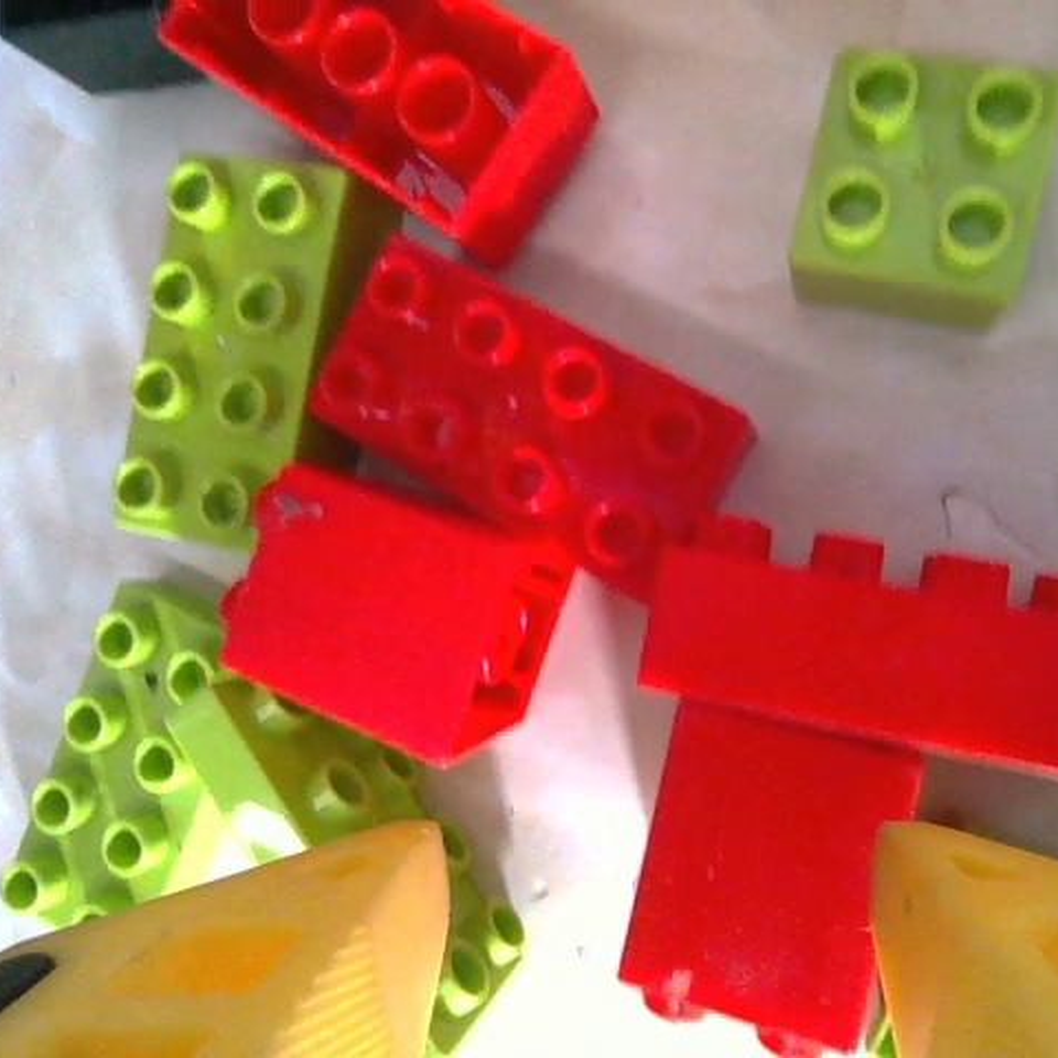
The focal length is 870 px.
Q: Does the green brick seen at (931, 159) have a width smaller than 0.013 m?
1. Yes
2. No
A: 2.
Q: Along the camera's axes, how far is it from the red lego seen at (402, 618) to the lime brick seen at (270, 243) in each of left/right, up/down and forward/back?
1. 0.027 m left, 0.058 m up, 0.019 m forward
2. 0.027 m left, 0.058 m down, 0.019 m forward
3. 0.027 m right, 0.058 m up, 0.019 m forward
4. 0.027 m right, 0.058 m down, 0.019 m forward
A: 1.
Q: is the red lego seen at (402, 618) more than 0.052 m across
1. Yes
2. No
A: 2.
Q: left or right: which way does the red lego seen at (402, 618) go to reach the green brick seen at (931, 159)?
1. left
2. right
A: 2.
Q: To place the green brick seen at (931, 159) at the red lego seen at (402, 618), would a person move it down or up in the picture?
1. down
2. up
A: 1.
